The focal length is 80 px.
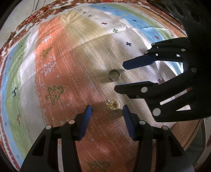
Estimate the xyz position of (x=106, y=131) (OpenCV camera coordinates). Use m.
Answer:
(0.000, 0.066, 0.109)

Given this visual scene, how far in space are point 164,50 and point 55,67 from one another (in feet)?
0.657

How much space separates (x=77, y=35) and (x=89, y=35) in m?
0.037

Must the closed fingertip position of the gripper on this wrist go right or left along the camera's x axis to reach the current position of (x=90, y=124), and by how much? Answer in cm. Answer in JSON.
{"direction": "left", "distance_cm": 2.4}

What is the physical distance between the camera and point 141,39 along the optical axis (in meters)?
0.179

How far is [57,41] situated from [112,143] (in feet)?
0.894

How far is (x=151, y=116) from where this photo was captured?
0.118 metres

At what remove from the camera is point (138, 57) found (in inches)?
4.62

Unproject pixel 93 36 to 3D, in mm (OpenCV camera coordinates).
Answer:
(-33, -126, 171)

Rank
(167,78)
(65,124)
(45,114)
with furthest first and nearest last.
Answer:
(167,78) → (45,114) → (65,124)

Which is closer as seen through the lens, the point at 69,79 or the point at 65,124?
the point at 65,124

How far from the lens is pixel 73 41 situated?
0.548ft

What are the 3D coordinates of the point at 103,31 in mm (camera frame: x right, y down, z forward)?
(-9, -147, 179)

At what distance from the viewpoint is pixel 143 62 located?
115 mm

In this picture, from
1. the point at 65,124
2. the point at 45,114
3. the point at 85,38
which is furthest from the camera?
the point at 85,38

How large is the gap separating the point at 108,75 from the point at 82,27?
7.45 inches

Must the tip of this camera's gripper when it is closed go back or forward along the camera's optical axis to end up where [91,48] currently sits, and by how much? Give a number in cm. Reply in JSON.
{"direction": "forward", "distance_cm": 2.8}

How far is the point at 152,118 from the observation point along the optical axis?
11.6 centimetres

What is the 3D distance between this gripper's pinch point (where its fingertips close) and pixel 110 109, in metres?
0.011

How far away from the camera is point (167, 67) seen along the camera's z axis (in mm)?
155

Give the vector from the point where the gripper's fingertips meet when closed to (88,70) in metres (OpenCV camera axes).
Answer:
(-0.032, -0.065, 0.011)

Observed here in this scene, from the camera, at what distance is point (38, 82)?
0.419 feet

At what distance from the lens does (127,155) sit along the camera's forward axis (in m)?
0.095

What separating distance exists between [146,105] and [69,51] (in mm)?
193

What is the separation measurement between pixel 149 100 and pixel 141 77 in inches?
3.29

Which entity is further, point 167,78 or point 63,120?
point 167,78

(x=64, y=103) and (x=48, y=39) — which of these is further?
(x=48, y=39)
